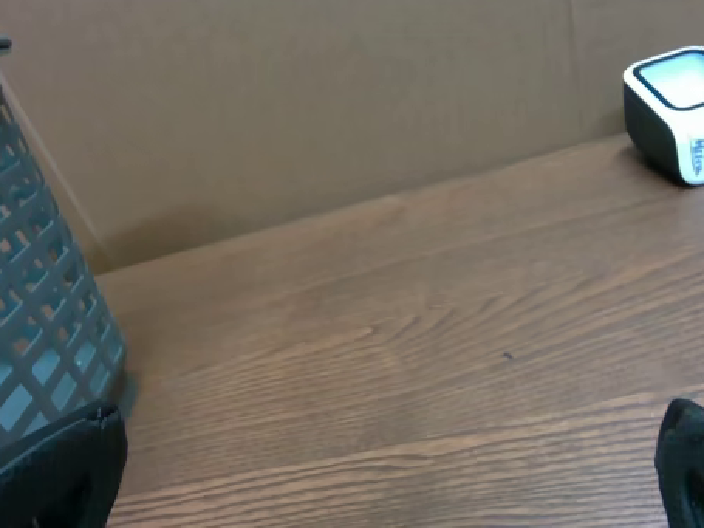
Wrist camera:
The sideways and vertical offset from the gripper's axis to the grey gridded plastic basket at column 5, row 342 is 21.2 centimeters left and 9.8 centimeters down.
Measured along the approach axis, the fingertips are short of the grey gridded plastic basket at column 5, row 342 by 15.7 centimeters.
